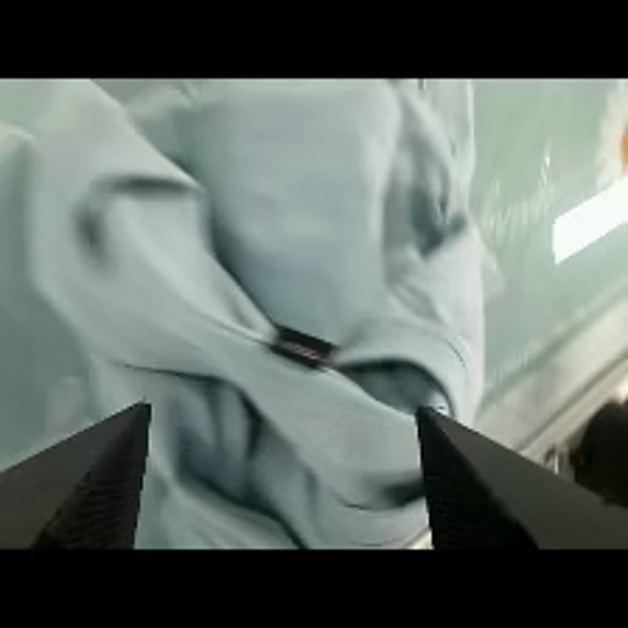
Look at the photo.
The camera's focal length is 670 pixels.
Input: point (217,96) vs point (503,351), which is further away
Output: Point (503,351), by depth.
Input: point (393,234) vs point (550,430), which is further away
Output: Point (550,430), by depth.
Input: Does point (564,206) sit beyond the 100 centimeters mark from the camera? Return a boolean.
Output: False
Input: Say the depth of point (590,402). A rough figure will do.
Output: The depth is 60 centimeters.
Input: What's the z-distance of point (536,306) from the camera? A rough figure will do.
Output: Around 52 centimeters.
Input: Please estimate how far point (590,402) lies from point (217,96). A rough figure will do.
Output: approx 45 centimeters
